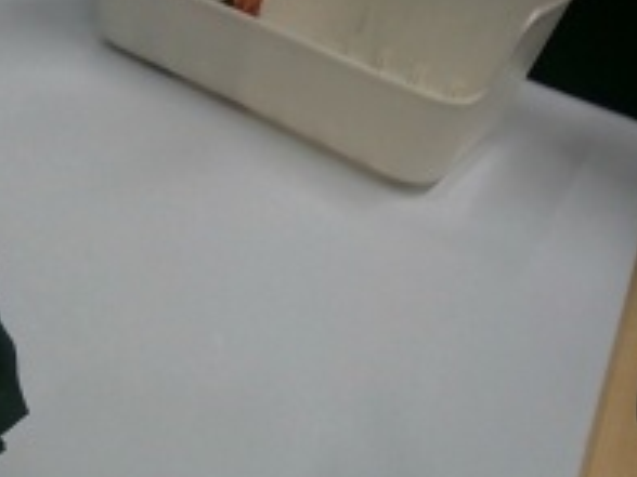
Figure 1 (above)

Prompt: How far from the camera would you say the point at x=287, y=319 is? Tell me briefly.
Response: It's roughly 25.1cm from the lens.

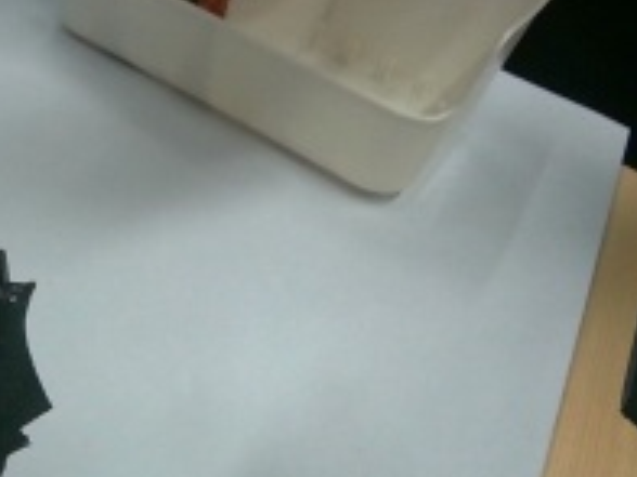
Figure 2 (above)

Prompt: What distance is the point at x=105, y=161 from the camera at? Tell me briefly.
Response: It's about 30.6cm away.

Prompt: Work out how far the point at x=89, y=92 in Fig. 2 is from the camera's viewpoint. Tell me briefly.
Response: It's 34.2cm away.

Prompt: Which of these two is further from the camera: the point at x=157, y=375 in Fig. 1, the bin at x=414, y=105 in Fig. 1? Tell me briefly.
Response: the bin at x=414, y=105 in Fig. 1

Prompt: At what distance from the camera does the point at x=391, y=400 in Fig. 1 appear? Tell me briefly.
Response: Roughly 23.3cm from the viewpoint.

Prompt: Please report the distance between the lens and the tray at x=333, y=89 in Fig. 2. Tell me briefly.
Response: Somewhere near 31.5cm.

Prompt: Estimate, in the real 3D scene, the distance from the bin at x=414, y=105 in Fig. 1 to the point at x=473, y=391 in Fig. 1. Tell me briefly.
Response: It comes to 13.3cm.

